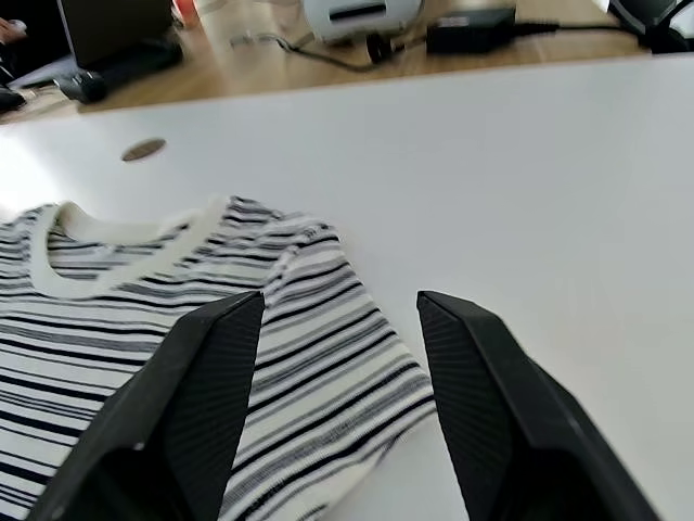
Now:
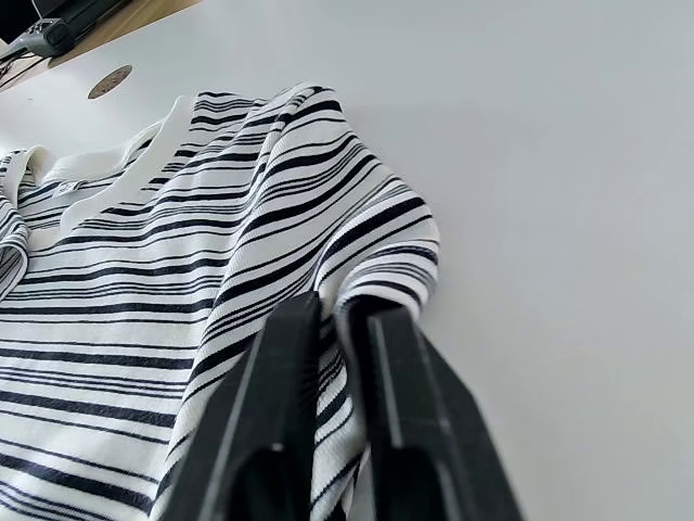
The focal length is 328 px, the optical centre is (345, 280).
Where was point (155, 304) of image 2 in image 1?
hidden
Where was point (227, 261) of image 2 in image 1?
hidden
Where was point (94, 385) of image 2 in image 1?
hidden
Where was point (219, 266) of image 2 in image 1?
hidden
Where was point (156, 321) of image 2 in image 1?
hidden
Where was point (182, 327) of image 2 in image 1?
hidden
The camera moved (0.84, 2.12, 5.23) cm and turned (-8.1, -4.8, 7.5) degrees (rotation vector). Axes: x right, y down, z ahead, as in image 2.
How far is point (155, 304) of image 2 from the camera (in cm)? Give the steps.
Same point in image 1: hidden, so can't triangulate
Depth by eye: about 13.6 cm
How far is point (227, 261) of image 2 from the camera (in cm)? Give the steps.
Same point in image 1: hidden, so can't triangulate
Depth by eye: about 13.4 cm
